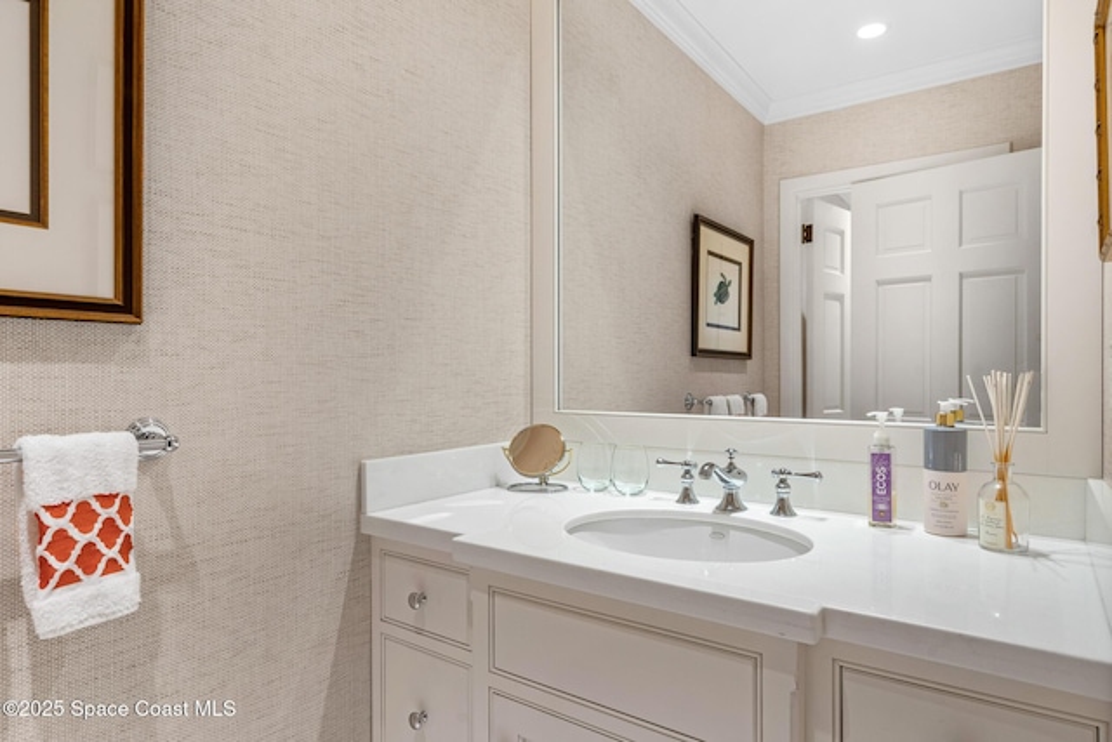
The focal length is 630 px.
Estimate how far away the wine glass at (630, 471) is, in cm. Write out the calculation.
Endpoints: (630, 446), (630, 496)
True size ≈ 11.4 cm
Apparent size = 496 - 446 = 50 px
Depth = focal length * true size / apparent size = 630 * 11.4 / 50 = 143.6 cm
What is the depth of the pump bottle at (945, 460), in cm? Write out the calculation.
Endpoints: (945, 401), (944, 536)
True size ≈ 22.9 cm
Apparent size = sqrt((945 - 944)^2 + (536 - 401)^2) = 135 px
Depth = focal length * true size / apparent size = 630 * 22.9 / 135 = 106.9 cm
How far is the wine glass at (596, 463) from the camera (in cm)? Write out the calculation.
Endpoints: (593, 441), (593, 491)
True size ≈ 11.7 cm
Apparent size = 491 - 441 = 50 px
Depth = focal length * true size / apparent size = 630 * 11.7 / 50 = 147.4 cm
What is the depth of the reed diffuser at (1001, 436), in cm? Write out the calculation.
Endpoints: (999, 369), (993, 551)
True size ≈ 28.2 cm
Apparent size = sqrt((999 - 993)^2 + (551 - 369)^2) = 182 px
Depth = focal length * true size / apparent size = 630 * 28.2 / 182 = 97.6 cm
